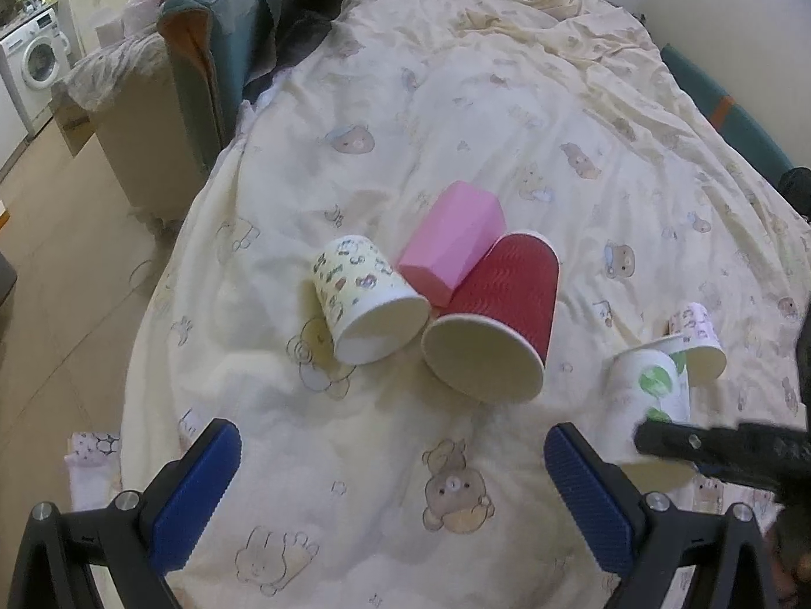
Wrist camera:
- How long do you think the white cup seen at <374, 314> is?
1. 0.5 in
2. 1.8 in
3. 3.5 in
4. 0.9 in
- 3.
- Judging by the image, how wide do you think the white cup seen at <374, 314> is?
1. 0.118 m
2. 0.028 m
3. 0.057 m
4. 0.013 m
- 3.
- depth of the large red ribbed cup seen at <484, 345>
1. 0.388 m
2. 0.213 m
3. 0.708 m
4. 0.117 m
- 2.
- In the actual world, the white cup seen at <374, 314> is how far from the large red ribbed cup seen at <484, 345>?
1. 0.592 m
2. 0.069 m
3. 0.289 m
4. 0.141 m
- 2.
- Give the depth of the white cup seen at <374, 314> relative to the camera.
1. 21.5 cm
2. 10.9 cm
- 1.
